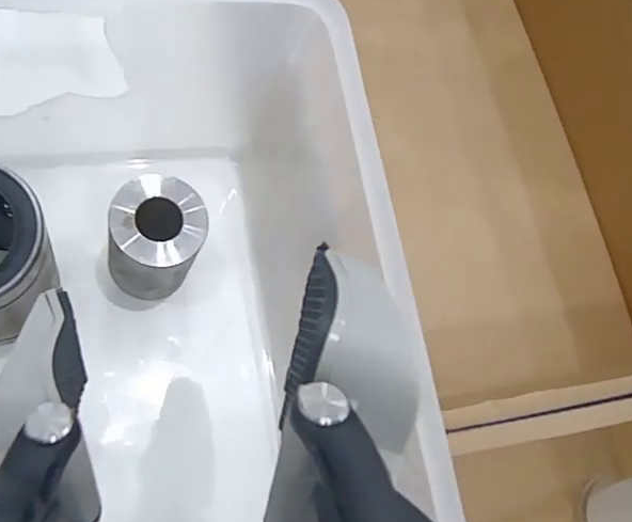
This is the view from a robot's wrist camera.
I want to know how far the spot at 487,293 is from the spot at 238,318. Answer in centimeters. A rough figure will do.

approx. 14 centimeters

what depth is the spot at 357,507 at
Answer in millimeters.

approx. 74 millimeters

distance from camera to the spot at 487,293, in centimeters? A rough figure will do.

approx. 29 centimeters

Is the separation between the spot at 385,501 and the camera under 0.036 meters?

no

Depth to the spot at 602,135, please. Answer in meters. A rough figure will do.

approx. 0.33 meters

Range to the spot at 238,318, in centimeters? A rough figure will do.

approx. 24 centimeters

